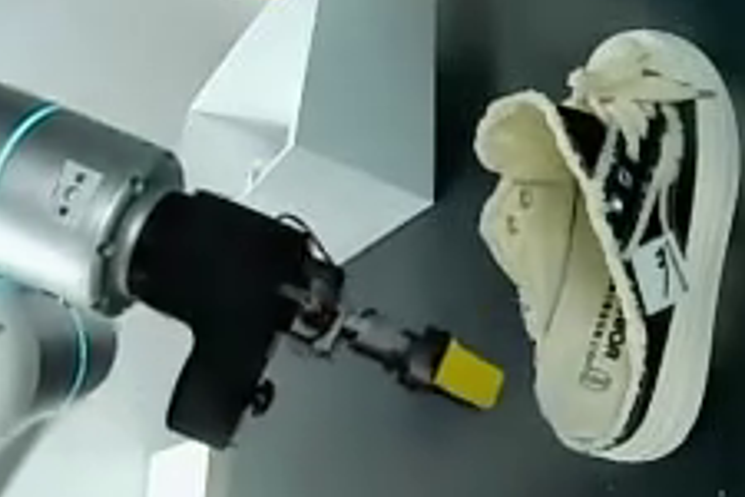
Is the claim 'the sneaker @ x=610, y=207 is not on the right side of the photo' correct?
no
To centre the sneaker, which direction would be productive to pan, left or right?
right
